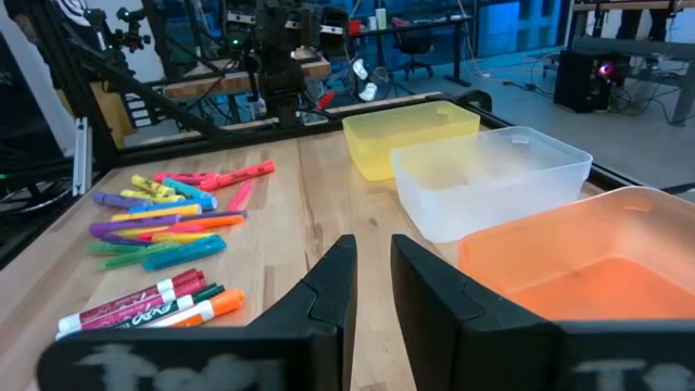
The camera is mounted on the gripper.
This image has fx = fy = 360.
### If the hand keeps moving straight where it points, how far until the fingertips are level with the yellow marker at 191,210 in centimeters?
~33.9 cm

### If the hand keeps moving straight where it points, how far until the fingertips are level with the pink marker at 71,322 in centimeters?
~14.8 cm

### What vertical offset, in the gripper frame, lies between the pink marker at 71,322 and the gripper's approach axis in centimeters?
Down by 15.5 cm

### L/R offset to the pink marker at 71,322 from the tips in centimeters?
Left by 24.7 cm

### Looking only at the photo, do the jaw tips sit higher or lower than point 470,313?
Higher

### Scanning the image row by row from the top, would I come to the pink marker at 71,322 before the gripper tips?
No

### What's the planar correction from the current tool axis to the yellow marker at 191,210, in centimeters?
Left by 21.6 cm, down by 13.2 cm

